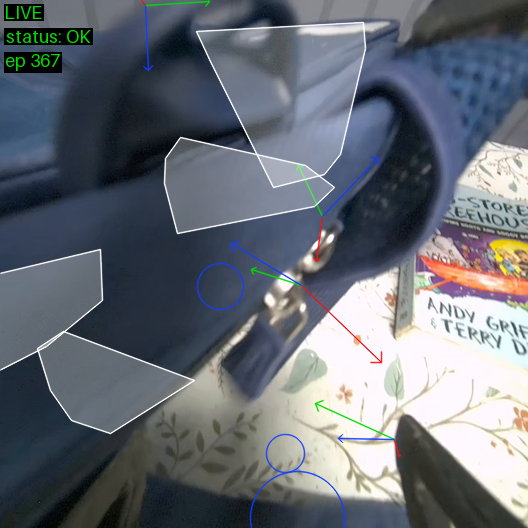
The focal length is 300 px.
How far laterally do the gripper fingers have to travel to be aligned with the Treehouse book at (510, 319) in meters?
right by 0.169
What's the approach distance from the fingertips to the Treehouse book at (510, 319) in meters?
0.105
